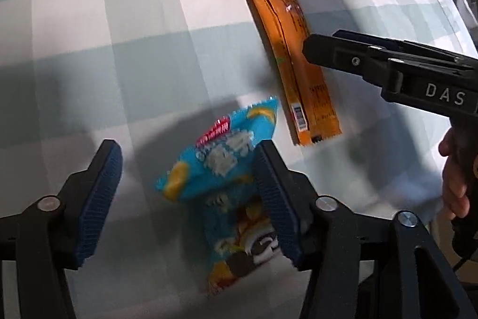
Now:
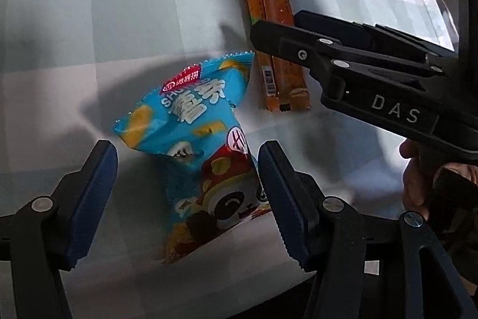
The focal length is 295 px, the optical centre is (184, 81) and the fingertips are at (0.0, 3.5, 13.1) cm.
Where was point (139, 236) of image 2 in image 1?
[185, 277]
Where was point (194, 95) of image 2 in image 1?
[225, 149]
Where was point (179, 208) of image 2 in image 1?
[218, 248]
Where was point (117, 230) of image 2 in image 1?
[164, 273]
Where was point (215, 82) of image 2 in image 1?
[244, 135]
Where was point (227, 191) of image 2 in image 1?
[262, 232]
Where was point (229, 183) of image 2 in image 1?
[263, 225]
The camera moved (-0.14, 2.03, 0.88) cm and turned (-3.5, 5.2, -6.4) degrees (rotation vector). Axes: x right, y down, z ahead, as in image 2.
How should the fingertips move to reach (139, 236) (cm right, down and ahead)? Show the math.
Match in image 1: (185, 277)
Lens distortion: too large to triangulate
Depth ≈ 14.2 cm
Right of the camera ≈ -2.4 cm
Down from the camera ≈ 8.3 cm
Offset = (right, down, depth) - fingertips = (-2.4, 8.3, 14.2) - (0.0, 3.5, 13.1) = (-2.4, 4.8, 1.1) cm
If I closed now, would that point be between the fingertips? no
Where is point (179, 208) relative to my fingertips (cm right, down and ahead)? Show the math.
Match in image 1: (218, 248)
Lens distortion: too large to triangulate
Depth ≈ 12.6 cm
Right of the camera ≈ -0.2 cm
Down from the camera ≈ 5.8 cm
Offset = (right, down, depth) - fingertips = (-0.2, 5.8, 12.6) - (0.0, 3.5, 13.1) = (-0.2, 2.3, -0.5) cm
If I closed now, would that point be between the fingertips? no
